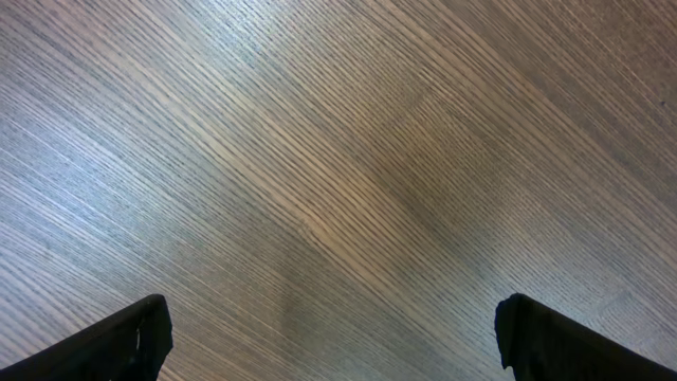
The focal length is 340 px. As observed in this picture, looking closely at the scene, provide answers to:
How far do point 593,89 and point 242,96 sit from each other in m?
0.174

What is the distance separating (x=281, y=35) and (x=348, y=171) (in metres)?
0.073

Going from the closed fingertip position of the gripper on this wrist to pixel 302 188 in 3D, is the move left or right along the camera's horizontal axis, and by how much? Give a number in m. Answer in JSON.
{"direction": "left", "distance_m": 0.019}

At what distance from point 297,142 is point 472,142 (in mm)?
89

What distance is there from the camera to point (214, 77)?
0.167 meters

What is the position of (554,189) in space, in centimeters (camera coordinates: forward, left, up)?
(18.1, -11.4, 0.1)

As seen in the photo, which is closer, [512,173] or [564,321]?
[564,321]

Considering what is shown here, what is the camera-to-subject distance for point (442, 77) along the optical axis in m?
0.167

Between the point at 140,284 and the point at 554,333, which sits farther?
the point at 140,284

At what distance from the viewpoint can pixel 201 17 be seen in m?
0.160

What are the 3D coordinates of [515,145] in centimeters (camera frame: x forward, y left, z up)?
(17.6, -9.0, 2.4)

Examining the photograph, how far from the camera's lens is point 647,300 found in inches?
7.79

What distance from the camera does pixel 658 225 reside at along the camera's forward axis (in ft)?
0.613

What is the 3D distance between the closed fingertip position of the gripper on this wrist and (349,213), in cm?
9.1

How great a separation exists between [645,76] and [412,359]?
0.195 metres

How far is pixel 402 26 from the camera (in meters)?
0.162

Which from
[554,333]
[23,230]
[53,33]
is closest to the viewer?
[554,333]

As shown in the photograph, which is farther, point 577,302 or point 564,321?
point 577,302

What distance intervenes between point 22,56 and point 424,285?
0.234 m

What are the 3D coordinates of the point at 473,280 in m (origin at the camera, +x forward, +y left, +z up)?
(0.194, -0.075, -0.051)

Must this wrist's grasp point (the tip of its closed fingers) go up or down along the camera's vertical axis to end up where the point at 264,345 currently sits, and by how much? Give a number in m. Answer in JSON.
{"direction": "down", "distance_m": 0.058}

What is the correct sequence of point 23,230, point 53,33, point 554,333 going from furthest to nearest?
1. point 23,230
2. point 53,33
3. point 554,333

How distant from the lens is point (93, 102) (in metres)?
0.169

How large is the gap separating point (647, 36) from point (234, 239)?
0.230 meters

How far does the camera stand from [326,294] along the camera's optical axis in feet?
0.642

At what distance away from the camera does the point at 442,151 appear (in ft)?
0.578

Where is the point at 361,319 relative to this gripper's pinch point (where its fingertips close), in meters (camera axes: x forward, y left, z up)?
(0.105, -0.013, -0.041)
